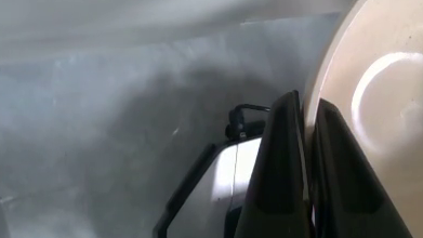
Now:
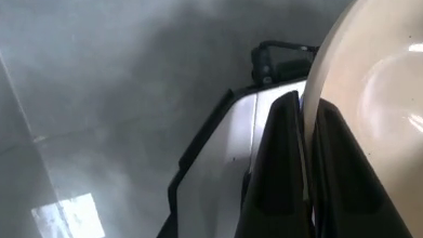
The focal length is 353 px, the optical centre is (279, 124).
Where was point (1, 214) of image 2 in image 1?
out of view
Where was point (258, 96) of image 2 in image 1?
[237, 147]
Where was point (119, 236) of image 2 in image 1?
out of view
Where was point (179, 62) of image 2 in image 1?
[151, 124]
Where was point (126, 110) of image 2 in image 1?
[98, 169]
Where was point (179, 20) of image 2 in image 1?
[153, 88]
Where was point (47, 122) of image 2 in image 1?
[17, 182]
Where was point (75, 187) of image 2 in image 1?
out of view
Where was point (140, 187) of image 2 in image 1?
out of view
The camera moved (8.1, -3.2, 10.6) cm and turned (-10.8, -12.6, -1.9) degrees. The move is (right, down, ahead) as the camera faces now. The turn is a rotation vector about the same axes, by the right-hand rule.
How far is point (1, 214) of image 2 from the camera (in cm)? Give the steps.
Same point in image 1: out of view, so can't triangulate
Depth by eye ≈ 47.8 cm
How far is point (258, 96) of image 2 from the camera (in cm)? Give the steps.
Same point in image 1: (237, 147)
Lens distortion: small
Without the rotation = (237, 147) rotated by (10.8, 12.6, 1.9) degrees = (316, 80)
Shift in x = 316 - 258 = 58 px
Pixels from centre = 316 - 279 = 37 px
Depth = (focal length * move right - pixels from centre * move ahead) / shift = (353 * 8.1 - 37 * 10.6) / 58 = (2859.3 - 392.2) / 58 = 2467.1 / 58 = 42.5 cm
